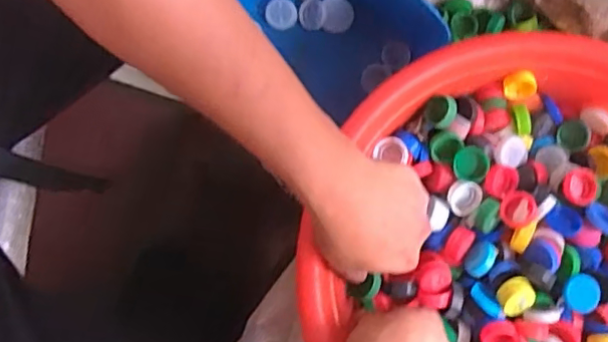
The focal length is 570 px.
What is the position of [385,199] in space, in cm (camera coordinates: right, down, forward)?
(6.2, 2.0, 41.9)

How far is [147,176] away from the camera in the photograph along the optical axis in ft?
2.859

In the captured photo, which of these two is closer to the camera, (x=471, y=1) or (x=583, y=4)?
(x=583, y=4)

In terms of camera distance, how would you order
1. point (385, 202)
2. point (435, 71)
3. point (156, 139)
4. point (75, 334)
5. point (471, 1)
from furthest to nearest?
point (156, 139) > point (471, 1) > point (75, 334) > point (435, 71) > point (385, 202)

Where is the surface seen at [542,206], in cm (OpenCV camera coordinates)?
(21.2, 3.2, 47.8)

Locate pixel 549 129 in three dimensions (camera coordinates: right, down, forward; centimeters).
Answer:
(24.1, -4.0, 52.1)

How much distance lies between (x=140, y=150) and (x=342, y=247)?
52.6 cm

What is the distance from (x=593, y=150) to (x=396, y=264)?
0.235 metres

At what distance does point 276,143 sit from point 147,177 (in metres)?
0.534

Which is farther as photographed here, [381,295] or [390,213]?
[381,295]

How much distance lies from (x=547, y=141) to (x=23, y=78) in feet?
1.584

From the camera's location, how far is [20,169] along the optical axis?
0.528 m

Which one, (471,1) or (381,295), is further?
(471,1)

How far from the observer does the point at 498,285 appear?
0.491 m

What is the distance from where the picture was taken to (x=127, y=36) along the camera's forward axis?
35.3cm

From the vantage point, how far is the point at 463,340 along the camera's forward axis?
500mm

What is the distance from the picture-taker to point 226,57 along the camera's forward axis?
351 millimetres

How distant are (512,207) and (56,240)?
631 millimetres

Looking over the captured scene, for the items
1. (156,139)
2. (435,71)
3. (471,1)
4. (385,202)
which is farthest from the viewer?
(156,139)

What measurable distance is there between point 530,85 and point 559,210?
121 mm

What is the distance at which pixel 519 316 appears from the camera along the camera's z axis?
485 mm

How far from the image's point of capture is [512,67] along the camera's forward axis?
484 mm

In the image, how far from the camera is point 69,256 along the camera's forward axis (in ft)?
2.810
